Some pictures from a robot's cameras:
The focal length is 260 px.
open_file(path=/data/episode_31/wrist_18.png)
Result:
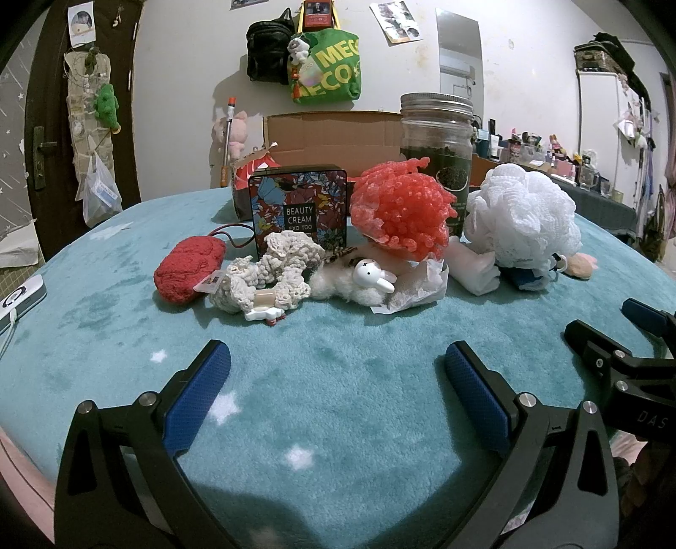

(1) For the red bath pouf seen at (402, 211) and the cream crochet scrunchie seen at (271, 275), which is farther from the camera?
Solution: The cream crochet scrunchie is deeper.
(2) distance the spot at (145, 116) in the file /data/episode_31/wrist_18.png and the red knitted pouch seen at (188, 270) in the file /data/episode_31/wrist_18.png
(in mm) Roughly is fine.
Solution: About 1568 mm.
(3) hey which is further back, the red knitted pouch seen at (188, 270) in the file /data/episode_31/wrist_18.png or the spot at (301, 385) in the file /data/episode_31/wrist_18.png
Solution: Farther: the red knitted pouch seen at (188, 270) in the file /data/episode_31/wrist_18.png
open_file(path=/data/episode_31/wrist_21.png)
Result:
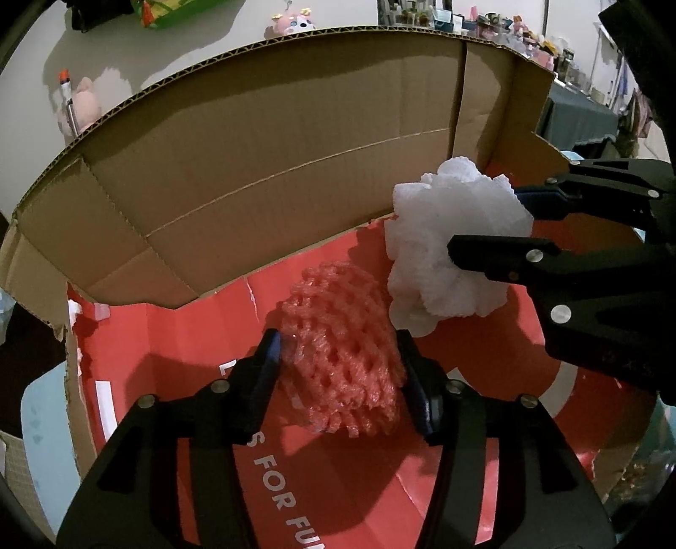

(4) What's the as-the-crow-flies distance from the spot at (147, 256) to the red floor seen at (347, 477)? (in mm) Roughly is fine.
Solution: About 183 mm.
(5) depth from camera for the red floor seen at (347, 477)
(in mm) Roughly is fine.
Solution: The red floor seen at (347, 477) sits about 107 mm away.
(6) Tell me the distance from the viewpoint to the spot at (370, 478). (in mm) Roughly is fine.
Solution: 105 mm, roughly.
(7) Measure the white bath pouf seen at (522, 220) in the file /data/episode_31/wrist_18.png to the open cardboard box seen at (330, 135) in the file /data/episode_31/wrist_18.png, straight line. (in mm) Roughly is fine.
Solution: About 431 mm, straight-line.
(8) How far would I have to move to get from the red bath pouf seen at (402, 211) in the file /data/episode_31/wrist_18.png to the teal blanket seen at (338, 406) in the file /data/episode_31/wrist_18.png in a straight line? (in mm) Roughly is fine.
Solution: It's about 91 mm.
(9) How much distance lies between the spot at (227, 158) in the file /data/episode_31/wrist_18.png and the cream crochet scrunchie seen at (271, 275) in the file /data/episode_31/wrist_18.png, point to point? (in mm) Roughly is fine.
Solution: I get 1171 mm.
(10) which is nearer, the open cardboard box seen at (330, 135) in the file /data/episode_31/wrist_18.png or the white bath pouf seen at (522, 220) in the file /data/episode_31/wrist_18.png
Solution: That would be the white bath pouf.
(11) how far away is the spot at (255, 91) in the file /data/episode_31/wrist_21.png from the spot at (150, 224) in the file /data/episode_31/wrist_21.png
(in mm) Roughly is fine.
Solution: Looks like 99 mm.
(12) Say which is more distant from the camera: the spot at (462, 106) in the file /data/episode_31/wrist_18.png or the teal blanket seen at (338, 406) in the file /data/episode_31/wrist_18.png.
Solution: The spot at (462, 106) in the file /data/episode_31/wrist_18.png, it's more distant.
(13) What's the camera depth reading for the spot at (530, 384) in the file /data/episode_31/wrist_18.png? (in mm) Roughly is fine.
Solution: Depth: 85 mm.
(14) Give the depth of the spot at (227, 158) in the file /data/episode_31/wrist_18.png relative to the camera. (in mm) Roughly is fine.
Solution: 1084 mm, roughly.
